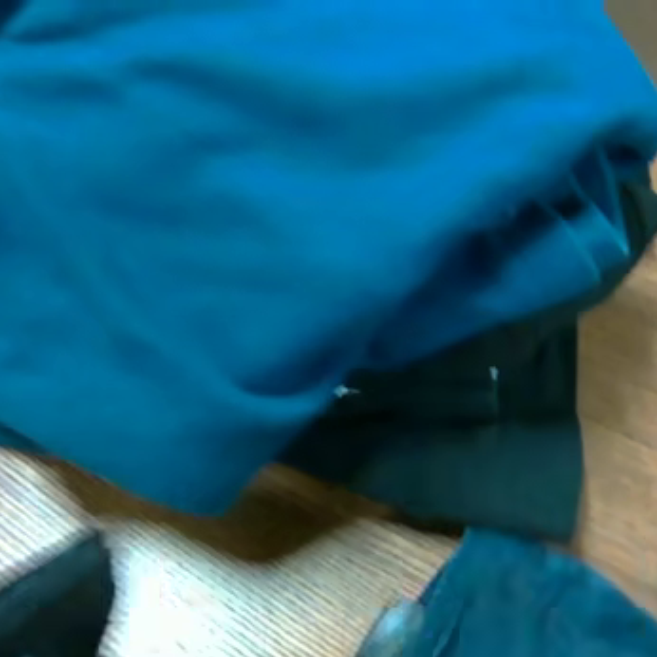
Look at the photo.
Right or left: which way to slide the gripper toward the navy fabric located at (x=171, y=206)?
Left.
